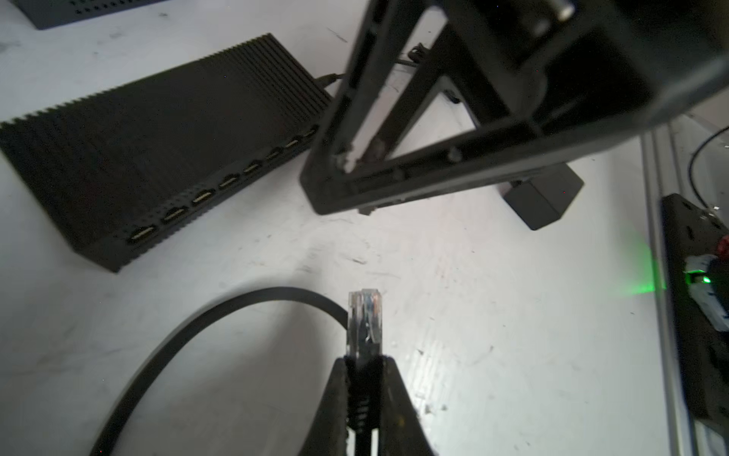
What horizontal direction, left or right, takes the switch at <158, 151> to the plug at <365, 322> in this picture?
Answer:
right
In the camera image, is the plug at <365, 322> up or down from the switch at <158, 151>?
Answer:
down
